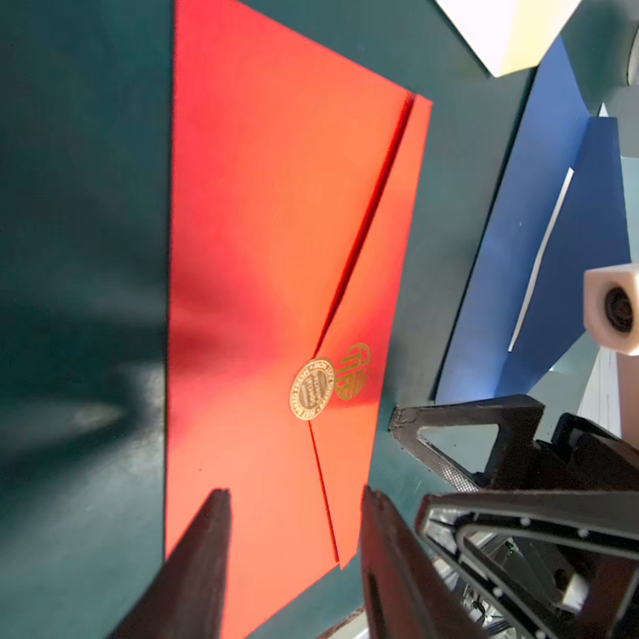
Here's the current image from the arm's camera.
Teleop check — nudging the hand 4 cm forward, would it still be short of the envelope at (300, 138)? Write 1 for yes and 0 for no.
1
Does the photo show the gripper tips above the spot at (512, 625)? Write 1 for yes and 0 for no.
1
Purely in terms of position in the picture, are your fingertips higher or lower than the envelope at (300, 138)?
lower
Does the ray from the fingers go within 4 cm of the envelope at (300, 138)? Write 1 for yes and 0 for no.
0
